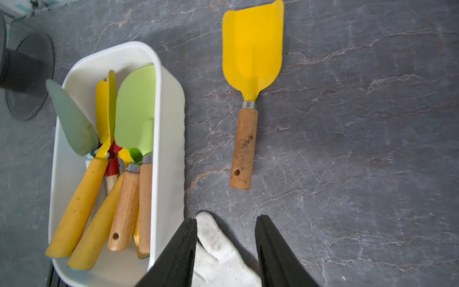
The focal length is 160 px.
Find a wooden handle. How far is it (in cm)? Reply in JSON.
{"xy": [247, 120], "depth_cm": 17.2}
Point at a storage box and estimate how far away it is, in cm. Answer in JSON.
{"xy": [118, 269], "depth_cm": 18.3}
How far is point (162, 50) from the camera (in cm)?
24.7
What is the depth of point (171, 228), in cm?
17.5
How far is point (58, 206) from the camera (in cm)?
20.3
